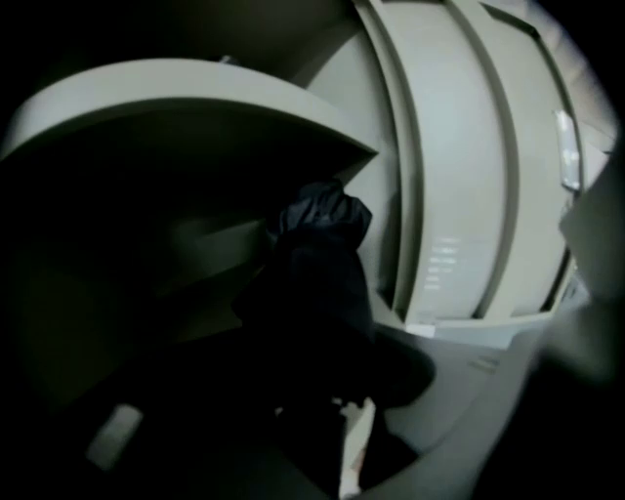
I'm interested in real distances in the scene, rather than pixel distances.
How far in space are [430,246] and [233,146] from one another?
18.2cm

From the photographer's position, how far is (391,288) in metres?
0.181

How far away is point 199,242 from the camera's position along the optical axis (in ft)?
1.022

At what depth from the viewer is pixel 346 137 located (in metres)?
0.097

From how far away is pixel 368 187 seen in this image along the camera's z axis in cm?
16.5

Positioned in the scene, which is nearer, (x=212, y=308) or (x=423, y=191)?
(x=423, y=191)

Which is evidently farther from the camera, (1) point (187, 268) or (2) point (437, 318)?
(1) point (187, 268)

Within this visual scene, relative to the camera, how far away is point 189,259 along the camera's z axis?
299 mm

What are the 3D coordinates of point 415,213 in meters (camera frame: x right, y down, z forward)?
(0.092, -0.033, 0.116)

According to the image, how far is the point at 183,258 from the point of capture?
0.939ft

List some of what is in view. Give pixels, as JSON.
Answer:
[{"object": "dark folded umbrella", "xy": [317, 284]}, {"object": "shelf", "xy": [194, 92]}]

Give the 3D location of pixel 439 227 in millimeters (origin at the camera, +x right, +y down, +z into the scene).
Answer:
(119, -22, 113)

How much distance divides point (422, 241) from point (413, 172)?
0.203ft

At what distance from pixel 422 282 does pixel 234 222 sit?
0.423 m

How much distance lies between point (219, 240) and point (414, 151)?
423 millimetres

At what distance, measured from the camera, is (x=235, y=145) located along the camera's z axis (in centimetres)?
8.9

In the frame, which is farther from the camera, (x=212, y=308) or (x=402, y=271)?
(x=212, y=308)

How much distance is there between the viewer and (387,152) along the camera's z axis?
5.28 inches
